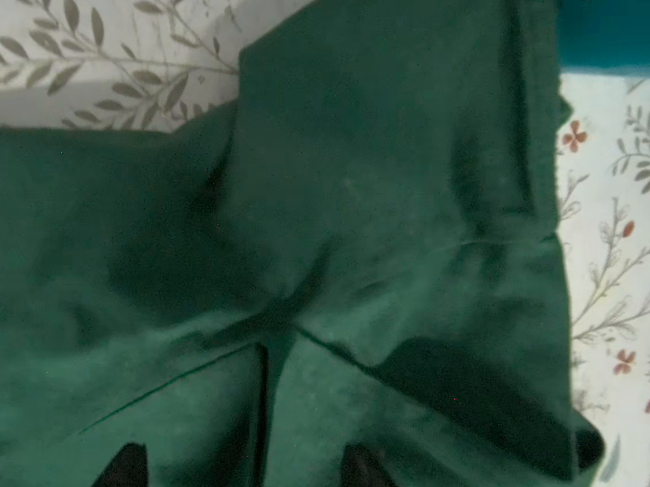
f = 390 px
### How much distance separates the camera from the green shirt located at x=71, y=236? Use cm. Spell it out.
Ten centimetres

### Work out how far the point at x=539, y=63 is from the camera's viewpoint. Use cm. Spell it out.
Thirteen centimetres

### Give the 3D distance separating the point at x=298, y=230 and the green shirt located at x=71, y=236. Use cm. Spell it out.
Seven centimetres

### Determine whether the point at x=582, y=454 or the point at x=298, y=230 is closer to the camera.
The point at x=298, y=230

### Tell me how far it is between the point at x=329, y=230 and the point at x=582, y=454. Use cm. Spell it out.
Seventeen centimetres

